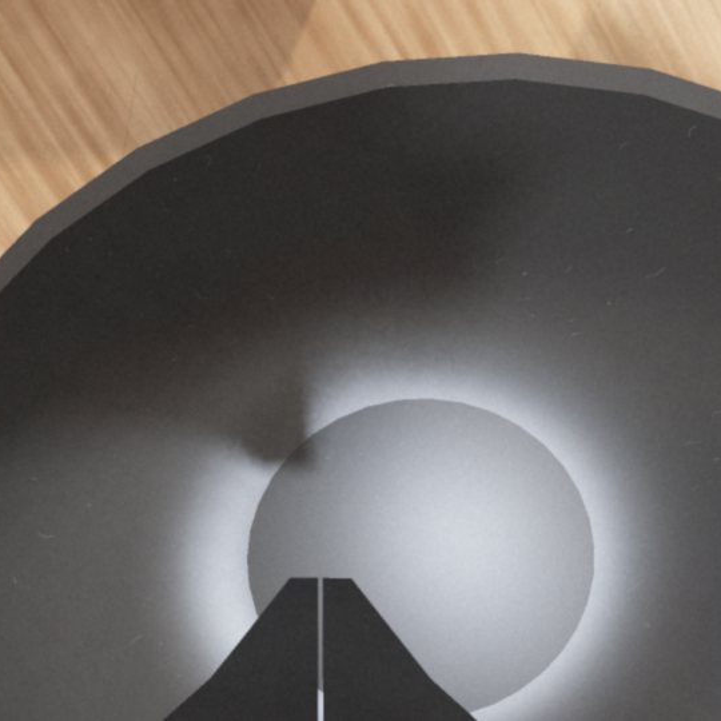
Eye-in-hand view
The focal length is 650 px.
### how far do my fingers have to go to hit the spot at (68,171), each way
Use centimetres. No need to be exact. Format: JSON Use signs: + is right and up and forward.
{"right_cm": -5, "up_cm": 8, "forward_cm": 3}

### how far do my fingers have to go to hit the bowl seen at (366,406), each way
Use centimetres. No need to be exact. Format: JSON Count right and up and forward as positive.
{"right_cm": 1, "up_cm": 3, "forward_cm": 3}

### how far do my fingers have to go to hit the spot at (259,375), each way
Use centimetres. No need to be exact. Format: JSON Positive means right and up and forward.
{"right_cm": -1, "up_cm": 3, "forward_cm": 2}

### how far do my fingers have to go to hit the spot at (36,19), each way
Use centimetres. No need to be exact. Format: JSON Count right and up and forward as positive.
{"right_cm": -6, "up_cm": 10, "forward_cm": 3}

